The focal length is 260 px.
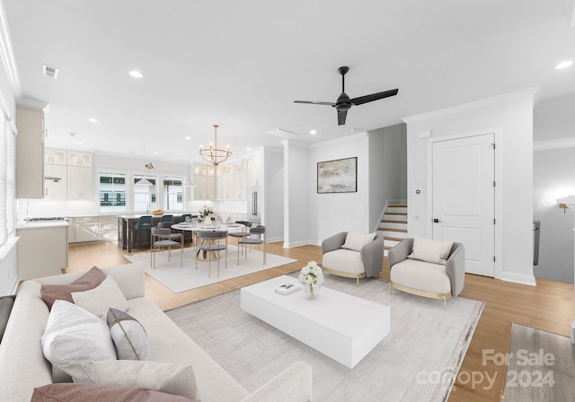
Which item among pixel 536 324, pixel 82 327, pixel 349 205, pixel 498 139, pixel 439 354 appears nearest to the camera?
pixel 82 327

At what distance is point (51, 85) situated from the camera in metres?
3.63

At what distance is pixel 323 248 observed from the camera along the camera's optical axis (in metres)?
4.41

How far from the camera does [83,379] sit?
3.20 feet

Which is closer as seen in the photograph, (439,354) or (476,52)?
(439,354)

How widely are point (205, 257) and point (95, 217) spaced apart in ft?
14.9

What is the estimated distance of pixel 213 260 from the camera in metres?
5.35

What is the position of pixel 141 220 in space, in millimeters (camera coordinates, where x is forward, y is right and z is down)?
(6312, -3536, 468)

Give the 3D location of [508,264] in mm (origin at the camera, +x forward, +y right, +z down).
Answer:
(4102, 3471, 997)

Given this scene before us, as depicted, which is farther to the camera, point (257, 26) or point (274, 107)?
point (274, 107)

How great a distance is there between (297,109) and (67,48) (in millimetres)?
3133

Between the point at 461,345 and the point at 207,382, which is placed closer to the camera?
the point at 207,382

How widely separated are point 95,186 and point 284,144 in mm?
6021

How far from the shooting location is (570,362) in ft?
6.98

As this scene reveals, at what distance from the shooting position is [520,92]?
3879 millimetres

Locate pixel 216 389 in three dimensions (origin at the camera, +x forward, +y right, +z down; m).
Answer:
(1.20, -0.33, 0.87)

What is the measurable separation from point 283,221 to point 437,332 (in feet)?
18.8

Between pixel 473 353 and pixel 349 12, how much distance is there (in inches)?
124

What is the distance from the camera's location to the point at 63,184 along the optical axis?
7.46 meters

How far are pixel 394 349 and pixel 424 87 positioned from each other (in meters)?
3.46

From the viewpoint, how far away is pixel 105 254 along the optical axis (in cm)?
617

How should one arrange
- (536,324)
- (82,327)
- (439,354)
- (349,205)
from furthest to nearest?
(349,205) → (536,324) → (439,354) → (82,327)

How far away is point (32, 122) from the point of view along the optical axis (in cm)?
413
